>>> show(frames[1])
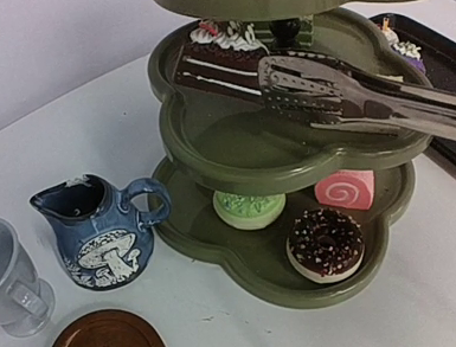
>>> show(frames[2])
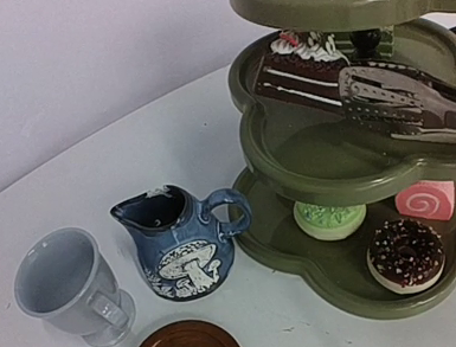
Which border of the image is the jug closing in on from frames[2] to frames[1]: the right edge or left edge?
Left edge.
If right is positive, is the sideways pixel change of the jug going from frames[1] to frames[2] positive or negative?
Positive.
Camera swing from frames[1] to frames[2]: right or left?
Left.
